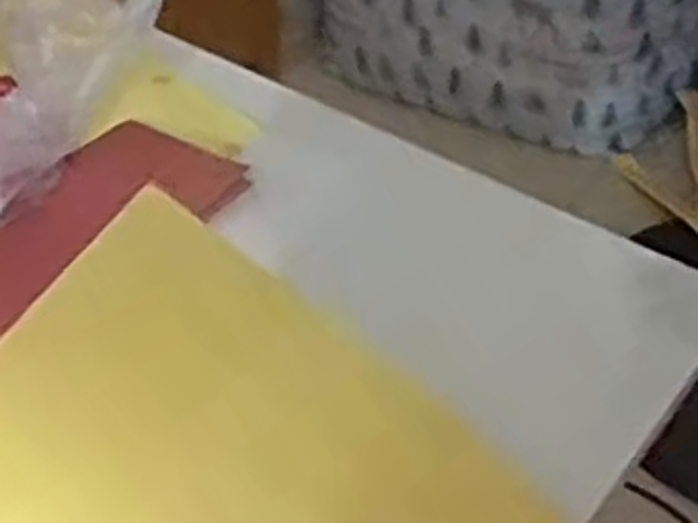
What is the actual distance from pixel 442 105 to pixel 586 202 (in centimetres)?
22.4

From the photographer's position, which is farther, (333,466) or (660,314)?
(660,314)

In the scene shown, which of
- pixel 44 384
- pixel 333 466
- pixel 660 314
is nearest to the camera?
pixel 44 384

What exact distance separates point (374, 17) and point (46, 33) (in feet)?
3.076

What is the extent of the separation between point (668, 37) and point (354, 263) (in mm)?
954

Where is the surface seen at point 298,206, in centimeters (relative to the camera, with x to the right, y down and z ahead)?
(-2.6, -2.9, 60.5)

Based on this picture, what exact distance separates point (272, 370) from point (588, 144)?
119.9cm

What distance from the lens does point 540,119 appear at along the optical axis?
1.510 metres

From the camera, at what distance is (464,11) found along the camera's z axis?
4.836 ft

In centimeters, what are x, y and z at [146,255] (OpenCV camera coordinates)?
(-6.1, -0.2, 35.0)

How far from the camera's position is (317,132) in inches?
24.99

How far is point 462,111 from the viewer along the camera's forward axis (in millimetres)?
1541

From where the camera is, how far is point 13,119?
54.2cm

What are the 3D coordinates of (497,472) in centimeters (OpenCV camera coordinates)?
(5.1, 7.3, 40.5)

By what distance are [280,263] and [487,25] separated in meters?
0.950

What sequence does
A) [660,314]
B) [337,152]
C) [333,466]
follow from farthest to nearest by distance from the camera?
[337,152] > [660,314] > [333,466]

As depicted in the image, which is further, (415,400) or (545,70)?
(545,70)

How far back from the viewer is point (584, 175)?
59.04 inches

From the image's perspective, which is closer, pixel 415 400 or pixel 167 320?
pixel 167 320

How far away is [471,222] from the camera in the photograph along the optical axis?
0.590m

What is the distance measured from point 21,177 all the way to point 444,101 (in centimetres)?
101.4

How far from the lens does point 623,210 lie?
1.466m

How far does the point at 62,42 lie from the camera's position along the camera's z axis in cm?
58.9
